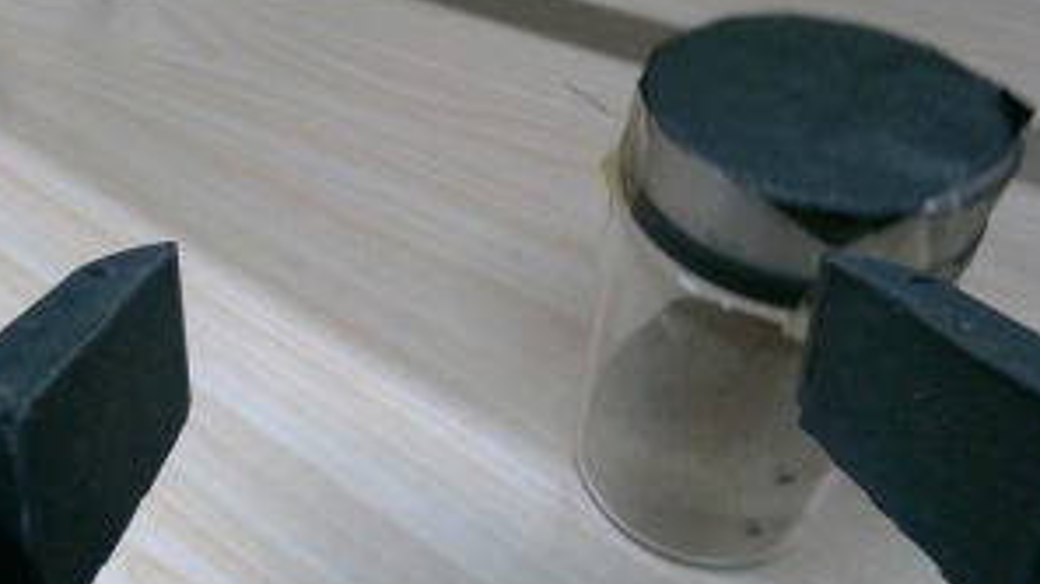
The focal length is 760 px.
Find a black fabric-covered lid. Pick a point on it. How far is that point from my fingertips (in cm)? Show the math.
Where the fingertips would meet: pixel (482, 278), depth ≈ 11.2 cm
Black fabric-covered lid: pixel (852, 127), depth ≈ 10.9 cm
Ahead = object depth - fingertip depth = 10.9 - 11.2 = -0.3 cm
Right of the fingertips ≈ 5.3 cm
Down from the fingertips ≈ -2.2 cm
Straight-line distance = √(ahead² + right² + down²) = √((-0.3)² + 5.3² + (-2.2)²) = 5.7 cm
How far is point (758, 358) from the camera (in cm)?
12.1
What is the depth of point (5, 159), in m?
0.300
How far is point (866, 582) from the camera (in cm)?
16.6
